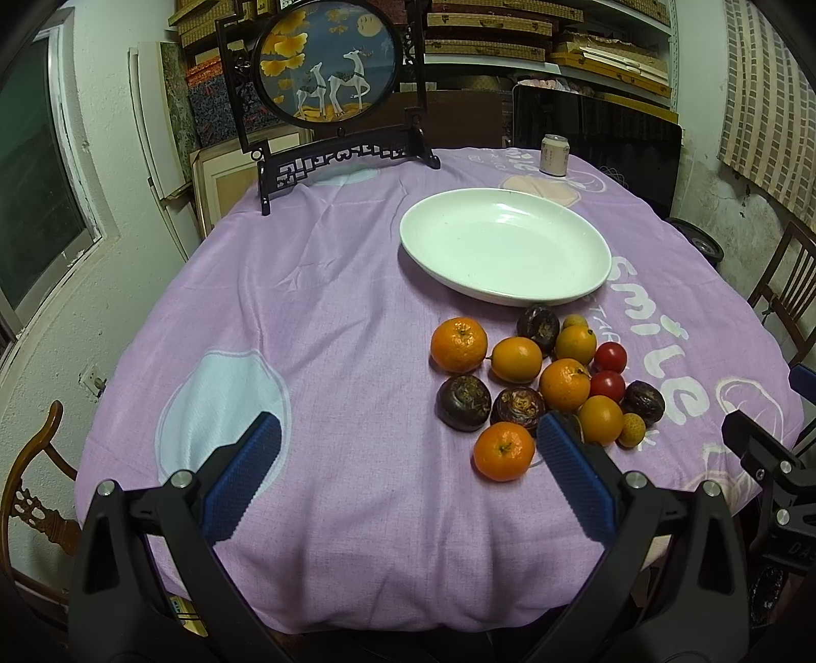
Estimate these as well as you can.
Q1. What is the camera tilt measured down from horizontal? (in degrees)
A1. 46

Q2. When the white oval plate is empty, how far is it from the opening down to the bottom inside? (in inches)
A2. 1.1

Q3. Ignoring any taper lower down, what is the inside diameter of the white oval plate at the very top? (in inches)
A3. 9.7

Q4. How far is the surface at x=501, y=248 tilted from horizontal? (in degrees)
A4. 1

